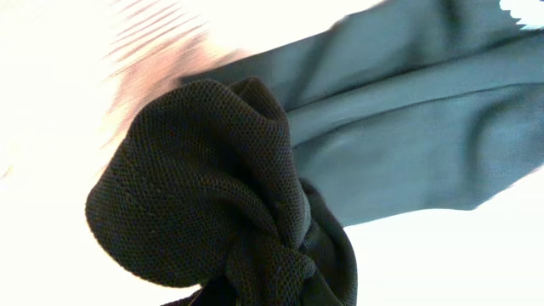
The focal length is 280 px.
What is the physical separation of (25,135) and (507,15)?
329 mm

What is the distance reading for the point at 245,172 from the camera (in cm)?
8.8

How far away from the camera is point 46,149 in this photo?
0.627 feet

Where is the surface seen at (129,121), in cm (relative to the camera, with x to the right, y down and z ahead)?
(-9.8, -2.2, 18.7)

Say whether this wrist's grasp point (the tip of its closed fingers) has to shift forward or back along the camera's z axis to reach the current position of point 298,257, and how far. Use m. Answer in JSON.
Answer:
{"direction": "back", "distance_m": 0.020}

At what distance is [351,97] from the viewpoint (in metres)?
0.188

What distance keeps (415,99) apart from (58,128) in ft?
0.801

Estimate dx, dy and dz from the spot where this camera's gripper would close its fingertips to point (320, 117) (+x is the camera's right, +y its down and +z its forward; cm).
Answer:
(3.4, -5.9, 9.6)

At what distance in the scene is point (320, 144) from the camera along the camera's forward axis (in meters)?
0.201

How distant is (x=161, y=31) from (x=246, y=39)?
5.2 cm

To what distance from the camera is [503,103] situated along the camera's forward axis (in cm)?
19.3

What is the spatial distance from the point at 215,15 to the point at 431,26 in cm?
13.7

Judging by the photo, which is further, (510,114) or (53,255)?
(53,255)

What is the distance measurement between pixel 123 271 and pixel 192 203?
203mm

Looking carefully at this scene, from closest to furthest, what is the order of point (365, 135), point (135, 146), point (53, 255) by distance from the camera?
1. point (135, 146)
2. point (365, 135)
3. point (53, 255)

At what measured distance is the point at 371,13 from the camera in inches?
6.74

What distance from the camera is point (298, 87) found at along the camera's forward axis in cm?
18.6

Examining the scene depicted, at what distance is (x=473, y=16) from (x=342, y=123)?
0.105 meters

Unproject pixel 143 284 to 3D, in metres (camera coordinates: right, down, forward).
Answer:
(-0.114, 0.115, 0.241)

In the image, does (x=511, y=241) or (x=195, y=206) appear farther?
(x=511, y=241)

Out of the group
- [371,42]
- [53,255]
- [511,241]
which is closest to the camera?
[371,42]

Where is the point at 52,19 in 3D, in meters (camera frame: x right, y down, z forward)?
(-0.131, -0.079, 0.162)

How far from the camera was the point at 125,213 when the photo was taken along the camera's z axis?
0.079 m

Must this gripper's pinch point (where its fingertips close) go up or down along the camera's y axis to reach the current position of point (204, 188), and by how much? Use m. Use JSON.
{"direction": "up", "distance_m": 0.023}

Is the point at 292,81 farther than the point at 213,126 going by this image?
Yes

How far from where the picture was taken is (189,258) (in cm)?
8.3

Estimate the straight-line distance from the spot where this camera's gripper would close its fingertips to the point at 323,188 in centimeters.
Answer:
12.5
